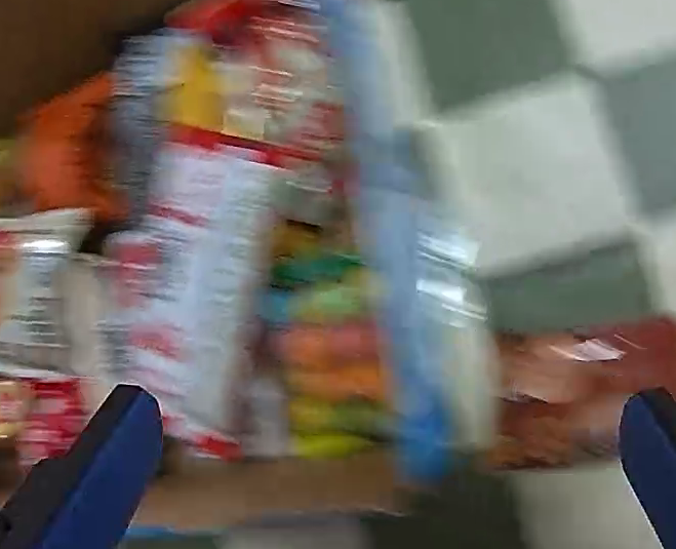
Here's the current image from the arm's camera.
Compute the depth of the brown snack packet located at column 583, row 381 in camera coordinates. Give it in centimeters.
24.2 centimeters.
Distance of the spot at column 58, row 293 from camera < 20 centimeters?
No.
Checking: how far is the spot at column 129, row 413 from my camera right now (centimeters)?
10.9 centimeters.
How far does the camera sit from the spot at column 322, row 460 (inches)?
10.4 inches.
